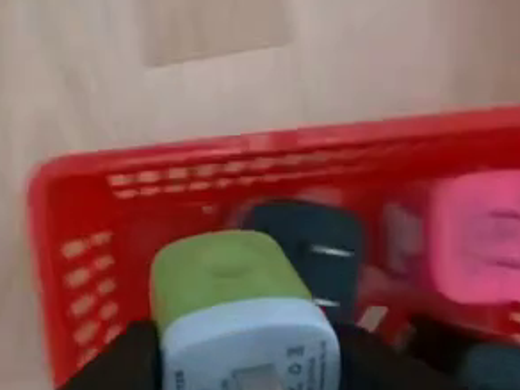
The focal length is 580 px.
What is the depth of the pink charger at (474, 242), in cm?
14.7
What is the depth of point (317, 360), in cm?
9.2
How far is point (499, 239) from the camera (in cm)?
14.6
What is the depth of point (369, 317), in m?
0.179
